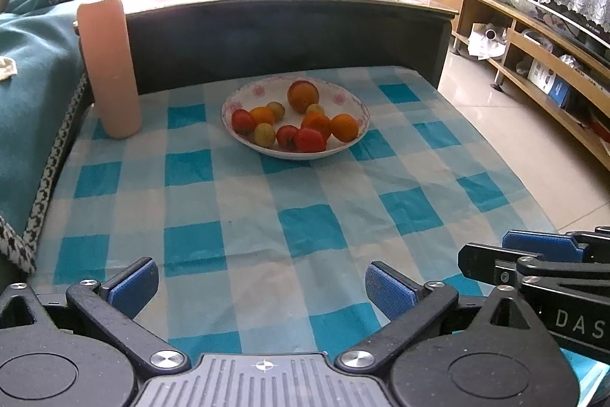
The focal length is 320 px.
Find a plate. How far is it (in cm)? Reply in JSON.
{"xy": [335, 100], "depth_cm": 42.8}
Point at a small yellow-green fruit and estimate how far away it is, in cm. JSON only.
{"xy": [263, 136], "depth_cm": 35.8}
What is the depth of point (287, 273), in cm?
26.7
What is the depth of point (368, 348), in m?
0.060
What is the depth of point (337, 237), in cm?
29.2
